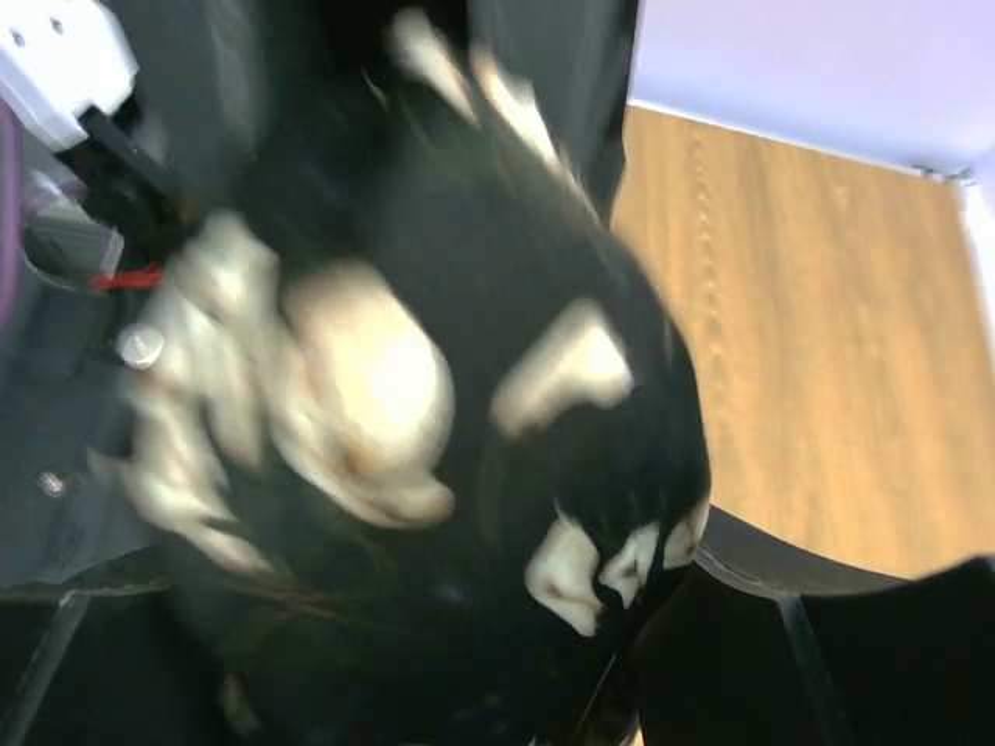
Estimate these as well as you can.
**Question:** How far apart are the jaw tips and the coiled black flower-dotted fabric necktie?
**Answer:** It measures 9.8 centimeters.

